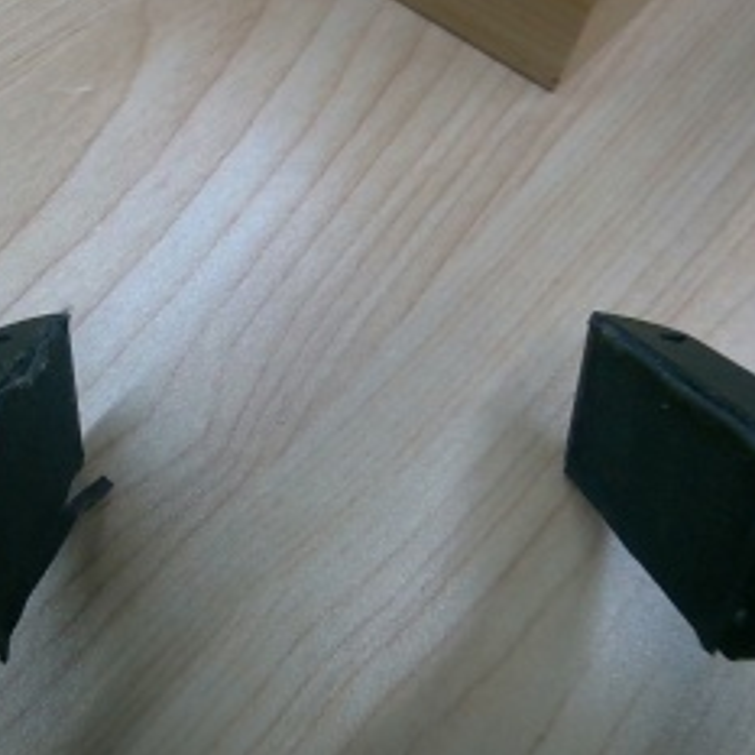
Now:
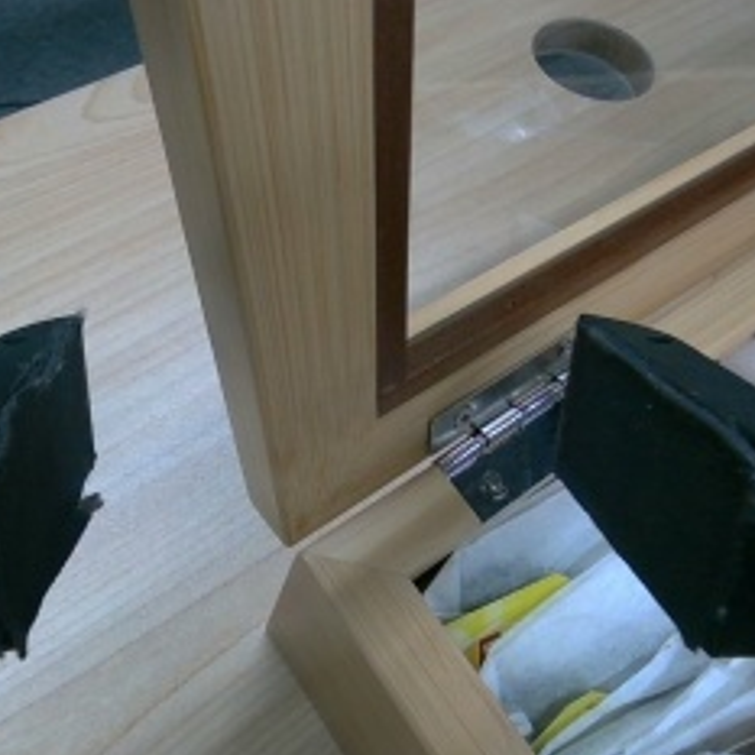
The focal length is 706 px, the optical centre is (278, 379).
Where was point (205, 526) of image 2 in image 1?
out of view
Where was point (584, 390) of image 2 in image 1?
on the gripper
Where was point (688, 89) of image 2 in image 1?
out of view
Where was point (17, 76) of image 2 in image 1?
out of view
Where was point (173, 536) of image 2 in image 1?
out of view
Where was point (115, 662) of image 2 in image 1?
out of view
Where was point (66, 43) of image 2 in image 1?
out of view
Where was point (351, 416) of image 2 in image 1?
out of view
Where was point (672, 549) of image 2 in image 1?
on the gripper
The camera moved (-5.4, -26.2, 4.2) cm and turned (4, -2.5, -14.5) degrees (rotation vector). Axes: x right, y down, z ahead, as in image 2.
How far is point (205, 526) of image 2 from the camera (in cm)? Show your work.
Match in image 1: out of view, so can't triangulate
Estimated depth ≈ 18.1 cm
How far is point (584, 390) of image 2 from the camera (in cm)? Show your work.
Match in image 1: it moves with the camera, so can't triangulate
Estimated depth ≈ 9.5 cm
